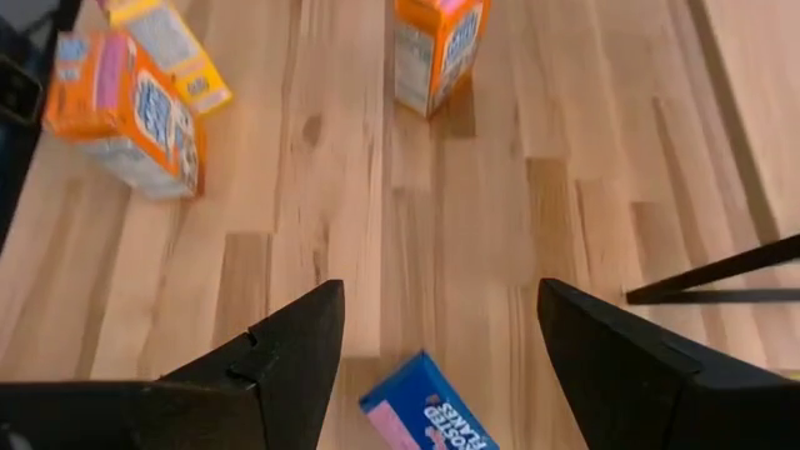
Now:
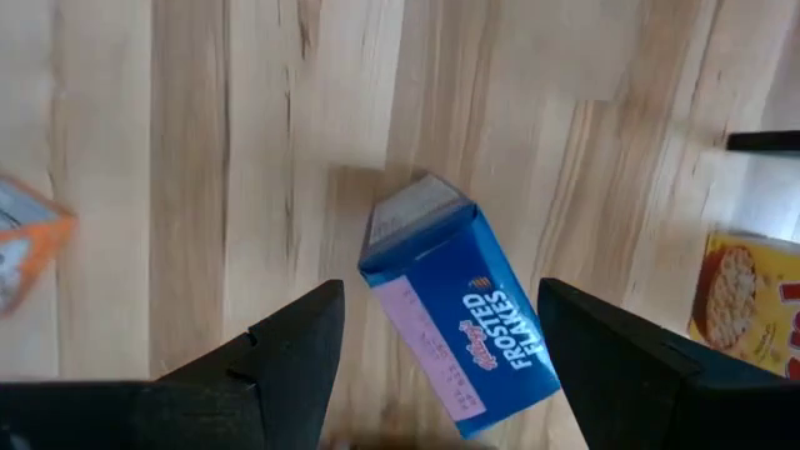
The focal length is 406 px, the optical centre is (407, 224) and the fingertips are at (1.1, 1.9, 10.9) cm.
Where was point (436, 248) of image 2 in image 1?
[402, 379]
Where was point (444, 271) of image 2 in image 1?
[409, 393]
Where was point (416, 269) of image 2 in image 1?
[392, 394]
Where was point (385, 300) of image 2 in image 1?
[375, 422]
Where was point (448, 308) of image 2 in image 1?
[415, 419]
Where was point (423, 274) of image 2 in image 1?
[396, 397]
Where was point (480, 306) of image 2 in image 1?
[436, 416]
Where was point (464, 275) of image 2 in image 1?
[422, 395]
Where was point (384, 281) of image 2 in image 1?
[373, 407]
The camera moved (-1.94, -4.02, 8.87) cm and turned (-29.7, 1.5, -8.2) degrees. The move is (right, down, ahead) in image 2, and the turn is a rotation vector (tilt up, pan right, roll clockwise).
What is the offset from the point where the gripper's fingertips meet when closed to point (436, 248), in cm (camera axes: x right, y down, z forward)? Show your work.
In image 1: (402, 379)
Lens distortion: small
Without the rotation = (402, 379) rotated by (29.7, -1.5, 8.2) degrees = (386, 159)
Parallax in y = 159 - 248 = -89 px
Pixels from centre = 159 - 224 = -65 px
Depth = (focal length * move down - pixels from centre * move ahead) / parallax = (406 * (-4.02) - (-65) * 8.87) / (-89) = (-1632.12 - (-576.55)) / (-89) = -1055.57 / (-89) = 11.9 cm
Right of the camera = (x - centre x) * depth / focal length = (436 - 407) * 11.9 / 406 = 0.9 cm
Down from the camera = (y - centre y) * depth / focal length = (248 - 224) * 11.9 / 406 = 0.7 cm
From the fingertips = (right, down, depth) - fingertips = (0.9, 0.7, 11.9) - (1.1, 1.9, 10.9) = (-0.2, -1.2, 1.0) cm
Between the fingers? maybe
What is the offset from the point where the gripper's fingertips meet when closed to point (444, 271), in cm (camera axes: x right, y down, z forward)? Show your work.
In image 1: (409, 393)
Lens distortion: small
Without the rotation = (409, 393) rotated by (29.7, -1.5, 8.2) degrees = (391, 172)
Parallax in y = 172 - 271 = -99 px
Pixels from centre = 172 - 224 = -52 px
Depth = (focal length * move down - pixels from centre * move ahead) / parallax = (406 * (-4.02) - (-52) * 8.87) / (-99) = (-1632.12 - (-461.24)) / (-99) = -1170.88 / (-99) = 11.8 cm
Right of the camera = (x - centre x) * depth / focal length = (444 - 407) * 11.8 / 406 = 1.1 cm
Down from the camera = (y - centre y) * depth / focal length = (271 - 224) * 11.8 / 406 = 1.4 cm
From the fingertips = (right, down, depth) - fingertips = (1.1, 1.4, 11.8) - (1.1, 1.9, 10.9) = (0.0, -0.5, 0.9) cm
Between the fingers? maybe
